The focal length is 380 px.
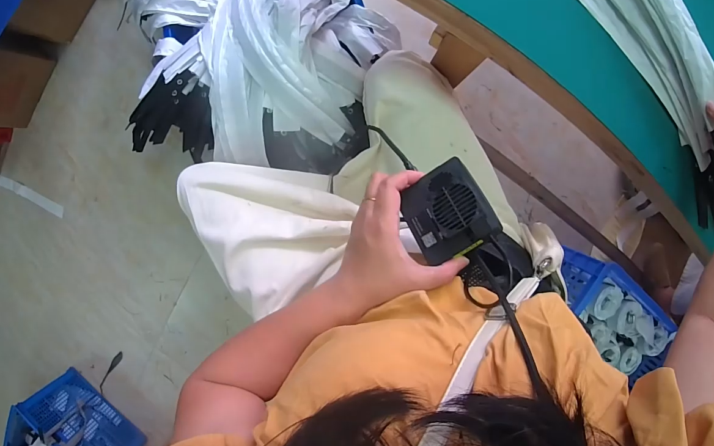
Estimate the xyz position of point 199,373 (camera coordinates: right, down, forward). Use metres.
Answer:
(-0.155, 0.153, 0.331)

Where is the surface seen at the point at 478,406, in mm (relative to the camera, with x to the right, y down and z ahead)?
(68, 101, 180)

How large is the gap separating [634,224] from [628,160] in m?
0.923

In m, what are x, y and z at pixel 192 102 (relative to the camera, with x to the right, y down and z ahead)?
(-0.304, -0.224, 0.624)

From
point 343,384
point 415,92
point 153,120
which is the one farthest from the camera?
point 153,120

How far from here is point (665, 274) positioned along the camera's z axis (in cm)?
93.2

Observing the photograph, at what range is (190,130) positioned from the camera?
2.114 ft

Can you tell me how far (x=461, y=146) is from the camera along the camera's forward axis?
475 mm

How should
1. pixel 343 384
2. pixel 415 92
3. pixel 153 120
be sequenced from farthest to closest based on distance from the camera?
1. pixel 153 120
2. pixel 415 92
3. pixel 343 384

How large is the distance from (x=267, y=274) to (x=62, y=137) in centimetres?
116.6

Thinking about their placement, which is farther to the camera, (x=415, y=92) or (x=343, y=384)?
(x=415, y=92)

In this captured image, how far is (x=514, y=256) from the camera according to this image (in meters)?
0.367

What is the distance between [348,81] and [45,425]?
4.910ft

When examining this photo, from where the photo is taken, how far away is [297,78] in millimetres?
544

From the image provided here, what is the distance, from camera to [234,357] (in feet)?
1.097

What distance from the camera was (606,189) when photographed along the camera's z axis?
3.402ft

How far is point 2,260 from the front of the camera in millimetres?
1184

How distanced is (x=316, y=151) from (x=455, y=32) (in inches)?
13.55

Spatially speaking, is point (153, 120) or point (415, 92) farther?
point (153, 120)

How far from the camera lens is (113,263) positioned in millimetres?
1098

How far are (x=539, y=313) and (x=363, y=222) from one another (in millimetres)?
167

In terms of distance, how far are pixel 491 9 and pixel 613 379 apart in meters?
0.360

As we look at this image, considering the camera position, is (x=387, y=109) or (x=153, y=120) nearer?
(x=387, y=109)
